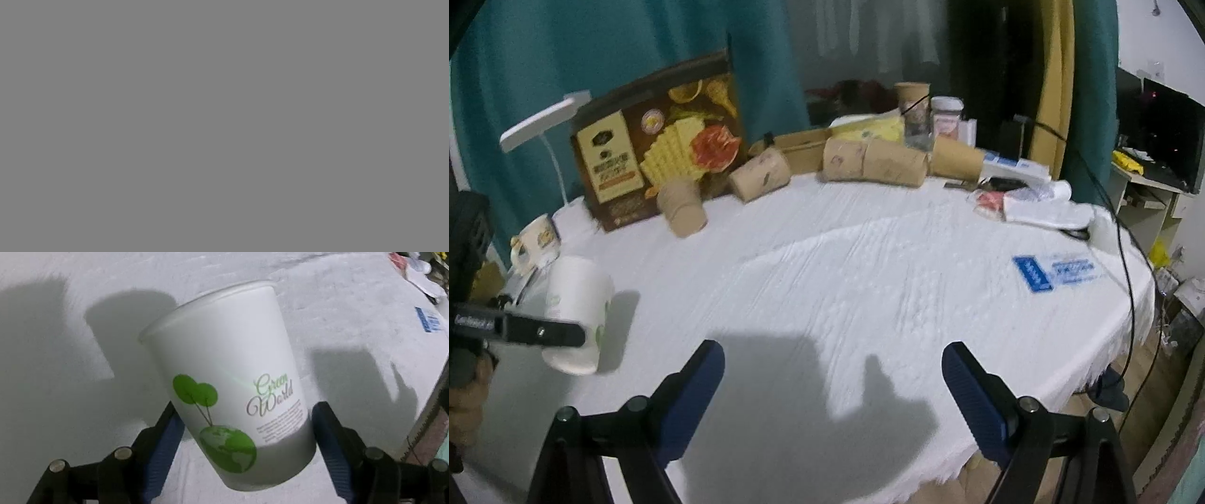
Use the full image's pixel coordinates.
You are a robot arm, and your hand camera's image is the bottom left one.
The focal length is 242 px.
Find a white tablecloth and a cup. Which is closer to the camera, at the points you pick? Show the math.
White tablecloth: at (54, 263), depth ≈ 16.2 cm
Cup: at (234, 389), depth ≈ 8.1 cm
Comparison: 8.1 < 16.2
Closer to the camera: cup
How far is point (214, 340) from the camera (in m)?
0.078
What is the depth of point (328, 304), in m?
0.274
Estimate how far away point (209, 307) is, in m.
0.076
